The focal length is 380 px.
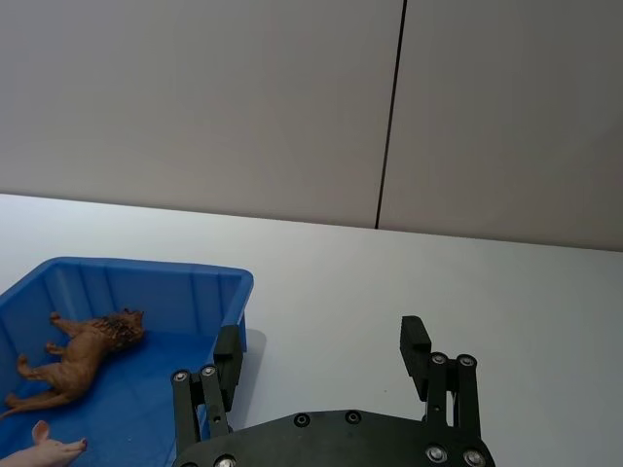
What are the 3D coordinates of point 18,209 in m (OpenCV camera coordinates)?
(-0.431, -0.036, 0.563)

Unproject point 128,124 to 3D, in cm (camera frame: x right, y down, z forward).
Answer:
(-25.5, -15.6, 54.0)

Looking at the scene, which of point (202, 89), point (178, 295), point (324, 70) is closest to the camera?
point (178, 295)

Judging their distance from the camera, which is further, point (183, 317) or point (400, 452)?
point (183, 317)

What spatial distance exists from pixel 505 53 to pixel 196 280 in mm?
415

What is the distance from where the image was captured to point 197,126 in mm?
528

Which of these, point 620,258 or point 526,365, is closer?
point 526,365

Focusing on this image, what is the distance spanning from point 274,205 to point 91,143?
28.7 centimetres

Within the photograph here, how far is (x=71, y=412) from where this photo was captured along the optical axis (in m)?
0.272

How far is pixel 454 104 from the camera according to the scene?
465 millimetres

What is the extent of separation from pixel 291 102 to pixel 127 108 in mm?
233

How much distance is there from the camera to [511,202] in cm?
50.9

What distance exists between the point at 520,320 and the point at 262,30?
1.434ft

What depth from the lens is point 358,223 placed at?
560mm

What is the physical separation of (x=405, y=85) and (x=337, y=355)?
1.079ft

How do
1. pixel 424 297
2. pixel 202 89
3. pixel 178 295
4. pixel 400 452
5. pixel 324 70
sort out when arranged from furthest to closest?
1. pixel 202 89
2. pixel 324 70
3. pixel 424 297
4. pixel 178 295
5. pixel 400 452

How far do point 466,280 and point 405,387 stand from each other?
187 millimetres

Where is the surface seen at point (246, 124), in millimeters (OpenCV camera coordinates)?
(-85, -149, 517)

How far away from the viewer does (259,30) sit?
1.515ft

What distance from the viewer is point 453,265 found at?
0.475 metres

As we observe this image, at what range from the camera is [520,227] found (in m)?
0.523

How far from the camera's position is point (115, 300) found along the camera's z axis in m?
0.334

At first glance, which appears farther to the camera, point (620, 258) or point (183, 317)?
point (620, 258)
